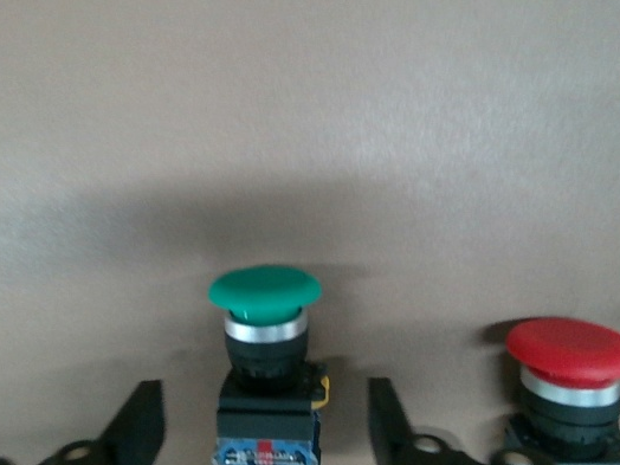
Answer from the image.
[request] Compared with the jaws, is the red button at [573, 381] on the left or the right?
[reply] Right
